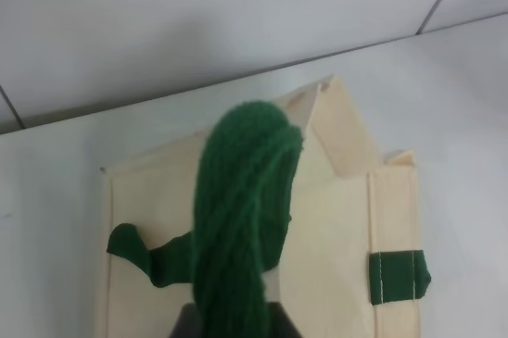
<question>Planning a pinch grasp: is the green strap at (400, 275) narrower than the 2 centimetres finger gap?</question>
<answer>No.</answer>
